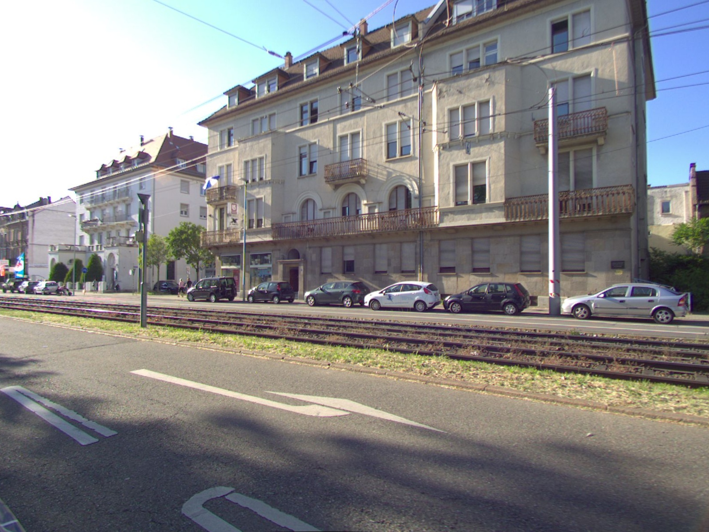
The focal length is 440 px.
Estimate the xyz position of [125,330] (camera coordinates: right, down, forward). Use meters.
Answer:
(-5.70, 1.57, 10.61)

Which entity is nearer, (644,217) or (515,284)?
(515,284)

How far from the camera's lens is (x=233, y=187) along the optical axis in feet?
122

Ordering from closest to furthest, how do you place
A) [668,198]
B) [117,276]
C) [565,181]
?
[565,181] → [668,198] → [117,276]

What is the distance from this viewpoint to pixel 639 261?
2537 centimetres

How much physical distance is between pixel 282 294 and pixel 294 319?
13.1 m

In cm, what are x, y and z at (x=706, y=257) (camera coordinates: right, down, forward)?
(2855, -64, 3815)

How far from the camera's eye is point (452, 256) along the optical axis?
86.4ft

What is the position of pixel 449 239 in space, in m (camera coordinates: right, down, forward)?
(5.54, -1.51, 26.47)

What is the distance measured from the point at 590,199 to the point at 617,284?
239 inches

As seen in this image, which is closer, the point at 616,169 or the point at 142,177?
the point at 616,169

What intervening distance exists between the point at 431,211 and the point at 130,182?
4888cm

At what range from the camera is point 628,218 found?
21.4 m

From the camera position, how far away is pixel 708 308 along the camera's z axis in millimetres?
21524

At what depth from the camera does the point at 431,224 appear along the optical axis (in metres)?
26.1

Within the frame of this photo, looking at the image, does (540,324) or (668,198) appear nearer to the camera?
(540,324)

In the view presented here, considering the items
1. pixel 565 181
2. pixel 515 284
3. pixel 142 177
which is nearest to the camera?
pixel 515 284

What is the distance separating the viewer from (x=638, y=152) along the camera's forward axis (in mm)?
25605

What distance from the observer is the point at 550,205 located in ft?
74.6

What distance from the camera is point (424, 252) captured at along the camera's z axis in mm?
27157

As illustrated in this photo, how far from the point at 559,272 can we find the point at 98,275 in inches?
2142

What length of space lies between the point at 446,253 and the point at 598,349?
17.7 meters

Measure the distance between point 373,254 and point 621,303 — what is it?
1483cm
